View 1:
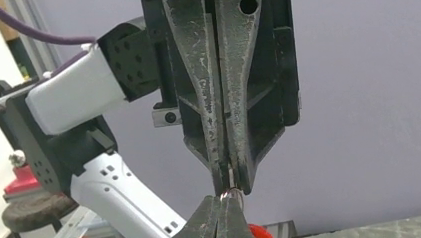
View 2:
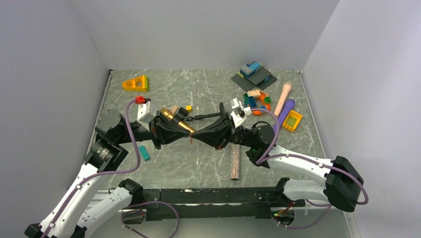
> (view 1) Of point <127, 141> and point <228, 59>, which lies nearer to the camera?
point <228, 59>
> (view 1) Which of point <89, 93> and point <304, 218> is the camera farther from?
point <304, 218>
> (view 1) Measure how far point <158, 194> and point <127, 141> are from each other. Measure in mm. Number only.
114
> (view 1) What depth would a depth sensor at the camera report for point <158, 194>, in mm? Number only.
799
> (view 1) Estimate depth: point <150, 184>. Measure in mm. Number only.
794
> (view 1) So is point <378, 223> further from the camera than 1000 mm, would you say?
No
